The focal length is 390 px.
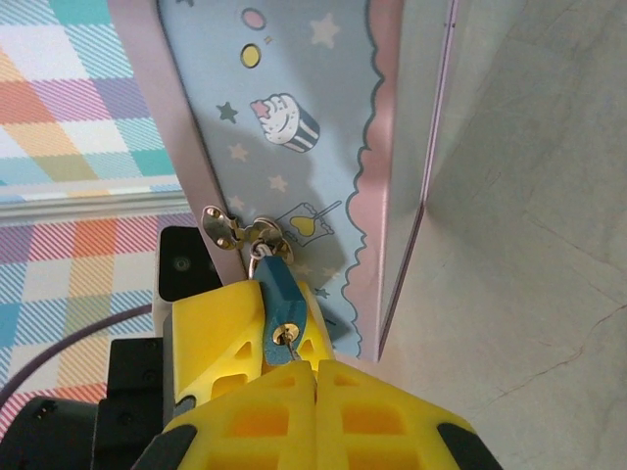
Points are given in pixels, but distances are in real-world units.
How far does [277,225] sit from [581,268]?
4.36 inches

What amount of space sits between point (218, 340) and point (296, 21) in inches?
3.43

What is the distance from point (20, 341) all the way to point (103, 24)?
60.4 centimetres

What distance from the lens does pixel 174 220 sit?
2.865 feet

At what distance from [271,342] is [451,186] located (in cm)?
15.8

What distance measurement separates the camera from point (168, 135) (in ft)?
0.39

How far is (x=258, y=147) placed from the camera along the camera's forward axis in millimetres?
114

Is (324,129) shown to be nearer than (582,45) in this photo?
Yes

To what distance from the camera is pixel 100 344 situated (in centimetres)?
74.4

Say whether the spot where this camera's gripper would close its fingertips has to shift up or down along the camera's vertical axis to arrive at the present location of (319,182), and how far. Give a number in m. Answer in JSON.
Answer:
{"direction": "up", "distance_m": 0.051}

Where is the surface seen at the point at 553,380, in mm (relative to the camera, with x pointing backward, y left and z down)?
(-156, -100, 59)

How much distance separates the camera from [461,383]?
0.23m

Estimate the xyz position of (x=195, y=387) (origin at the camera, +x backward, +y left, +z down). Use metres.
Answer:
(-0.111, 0.033, 0.044)

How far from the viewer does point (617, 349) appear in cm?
12.6

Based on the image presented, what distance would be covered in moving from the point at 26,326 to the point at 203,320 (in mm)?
822

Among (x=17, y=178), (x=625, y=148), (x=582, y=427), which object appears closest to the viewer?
(x=625, y=148)

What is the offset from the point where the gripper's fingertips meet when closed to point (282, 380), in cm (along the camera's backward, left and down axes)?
(1.2, 0.7, -0.5)

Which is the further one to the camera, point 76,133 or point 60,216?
point 60,216

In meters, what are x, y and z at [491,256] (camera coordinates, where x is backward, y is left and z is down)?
(-0.192, -0.091, 0.010)

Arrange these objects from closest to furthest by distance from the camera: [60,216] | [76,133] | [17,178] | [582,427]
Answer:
[582,427] → [76,133] → [17,178] → [60,216]

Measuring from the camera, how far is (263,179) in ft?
0.40

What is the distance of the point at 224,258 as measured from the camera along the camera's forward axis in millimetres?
160

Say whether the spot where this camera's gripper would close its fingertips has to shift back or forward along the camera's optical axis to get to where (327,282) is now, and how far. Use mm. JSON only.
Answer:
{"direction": "forward", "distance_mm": 55}

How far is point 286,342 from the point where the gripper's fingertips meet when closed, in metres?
0.02

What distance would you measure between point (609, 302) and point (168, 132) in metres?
0.15

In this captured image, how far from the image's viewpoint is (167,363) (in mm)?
140

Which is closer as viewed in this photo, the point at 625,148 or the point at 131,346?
the point at 625,148
